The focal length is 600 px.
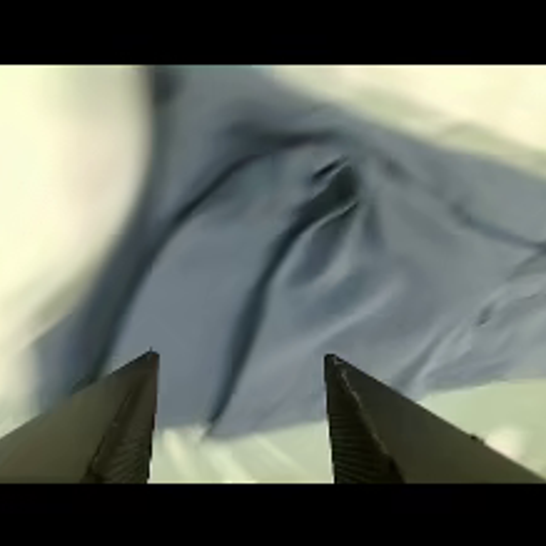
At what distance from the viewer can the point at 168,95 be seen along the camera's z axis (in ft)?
0.710

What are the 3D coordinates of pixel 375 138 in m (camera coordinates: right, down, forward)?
(0.049, -0.064, 0.288)

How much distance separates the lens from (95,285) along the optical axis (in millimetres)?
237

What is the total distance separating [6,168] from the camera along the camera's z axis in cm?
19.5

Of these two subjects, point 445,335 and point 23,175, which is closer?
point 23,175

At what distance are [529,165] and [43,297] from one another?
298 mm

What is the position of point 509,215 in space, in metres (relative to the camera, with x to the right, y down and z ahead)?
(0.151, -0.037, 0.389)

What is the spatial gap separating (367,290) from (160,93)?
174 mm

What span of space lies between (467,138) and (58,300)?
22.9 cm

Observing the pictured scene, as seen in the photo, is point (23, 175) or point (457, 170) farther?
point (457, 170)

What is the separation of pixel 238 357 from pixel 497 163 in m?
0.191

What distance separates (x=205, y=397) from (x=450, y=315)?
0.605 ft

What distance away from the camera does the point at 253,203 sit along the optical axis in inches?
10.37

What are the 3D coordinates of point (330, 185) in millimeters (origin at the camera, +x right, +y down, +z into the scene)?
(27, -41, 286)

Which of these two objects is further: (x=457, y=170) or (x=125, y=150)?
(x=457, y=170)

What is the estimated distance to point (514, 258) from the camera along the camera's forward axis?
1.368 feet

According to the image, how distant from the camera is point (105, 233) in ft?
0.749

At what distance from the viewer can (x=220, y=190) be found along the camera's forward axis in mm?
250

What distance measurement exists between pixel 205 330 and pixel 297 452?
0.443ft

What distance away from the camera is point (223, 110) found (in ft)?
0.762

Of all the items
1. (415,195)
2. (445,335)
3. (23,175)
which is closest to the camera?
(23,175)

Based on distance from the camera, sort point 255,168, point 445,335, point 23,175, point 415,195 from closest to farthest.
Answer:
point 23,175 < point 255,168 < point 415,195 < point 445,335

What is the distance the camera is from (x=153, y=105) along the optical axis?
21.5 cm
